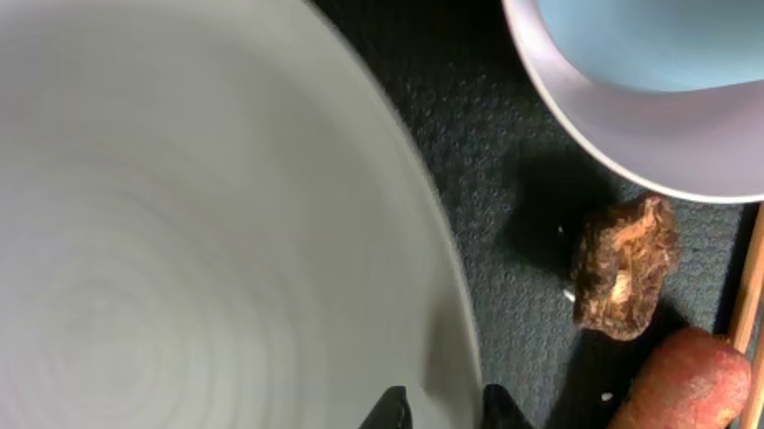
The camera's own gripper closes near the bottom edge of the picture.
From where the picture was taken, the white plate at (193, 280) is about 0.14 m away.
Straight-line range from the fingertips to the carrot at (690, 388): 0.10 m.
For alignment with the white plate at (193, 280), the direction of travel is left.
